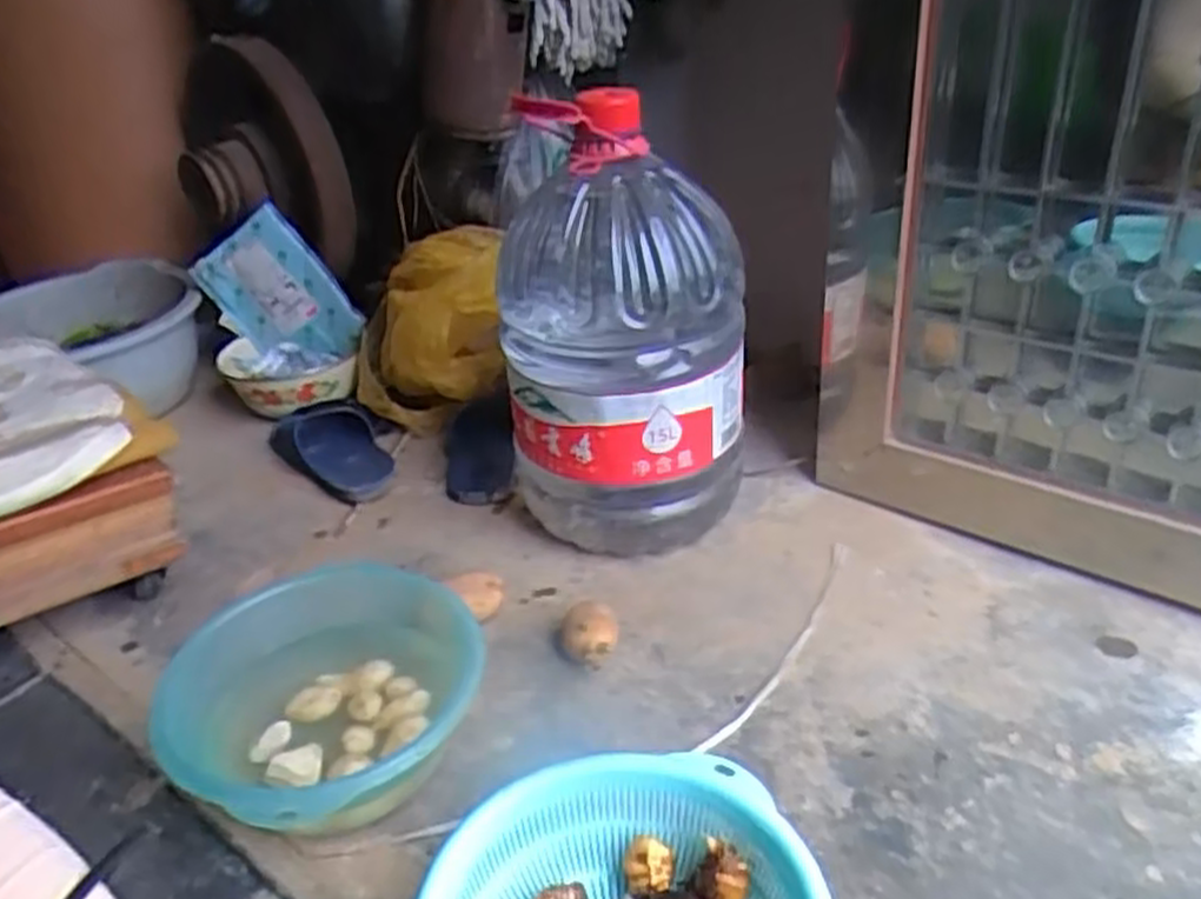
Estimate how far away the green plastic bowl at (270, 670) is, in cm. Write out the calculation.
Edge pixels: (152, 693), (476, 693)
Actual size ≈ 25.3 cm
Size in the image = 476 - 152 = 324 px
Focal length ≈ 940 px
Depth = focal length * actual size / size in the image = 940 * 25.3 / 324 = 73.4 cm
